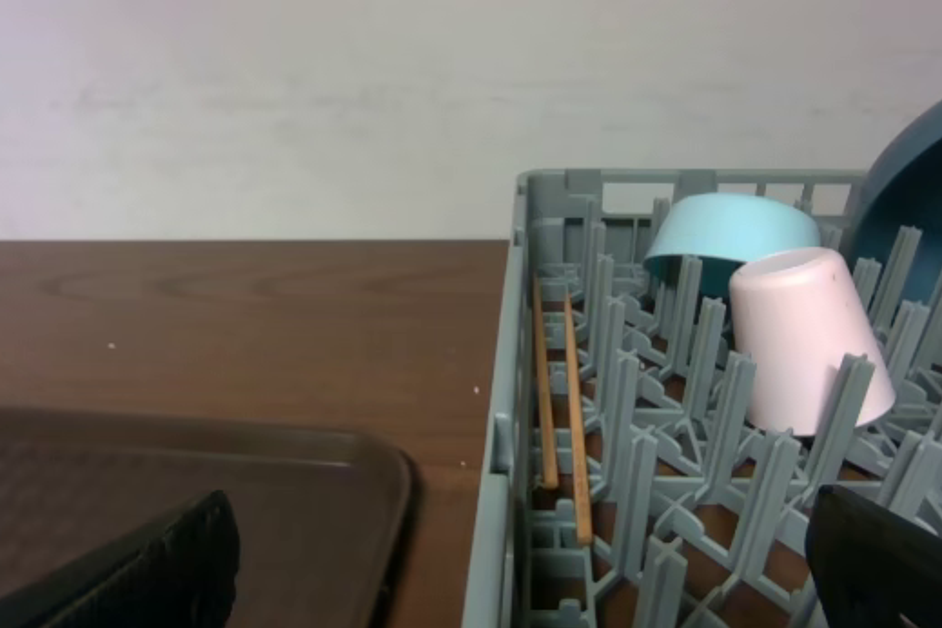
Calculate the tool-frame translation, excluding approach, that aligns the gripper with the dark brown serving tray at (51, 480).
It's 26.1 cm left and 14.7 cm down.
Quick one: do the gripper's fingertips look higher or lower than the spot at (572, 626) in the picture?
In the picture, the gripper's fingertips appear higher than the spot at (572, 626).
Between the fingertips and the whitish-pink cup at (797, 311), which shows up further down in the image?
In the image, the fingertips appear further down.
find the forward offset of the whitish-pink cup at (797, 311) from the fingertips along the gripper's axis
19.9 cm along the approach axis.
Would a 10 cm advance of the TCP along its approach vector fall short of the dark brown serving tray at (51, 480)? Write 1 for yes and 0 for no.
1
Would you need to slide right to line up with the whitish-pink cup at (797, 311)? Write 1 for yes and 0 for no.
1
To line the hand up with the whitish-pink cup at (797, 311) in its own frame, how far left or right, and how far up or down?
Shift 14.3 cm right and 4.5 cm down.
